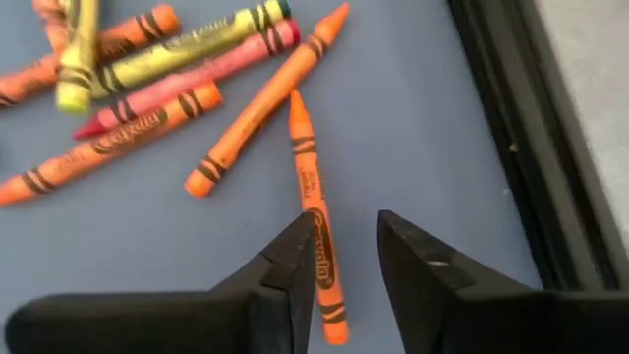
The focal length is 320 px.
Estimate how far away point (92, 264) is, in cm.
11.8
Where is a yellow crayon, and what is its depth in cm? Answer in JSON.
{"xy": [77, 60], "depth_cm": 10.9}
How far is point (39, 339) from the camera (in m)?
0.037
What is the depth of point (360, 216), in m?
0.122
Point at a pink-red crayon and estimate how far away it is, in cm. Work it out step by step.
Location: (267, 43)
Edge pixels: (73, 136), (298, 28)
Size in pixels = √((298 - 73)² + (136 - 28)²) = 250 px
Real size ≈ 9.2 cm
Depth = focal length · real size / size in pixels = 320 · 9.2 / 250 = 11.8 cm
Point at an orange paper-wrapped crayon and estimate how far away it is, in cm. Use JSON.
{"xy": [141, 30], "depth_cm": 11.9}
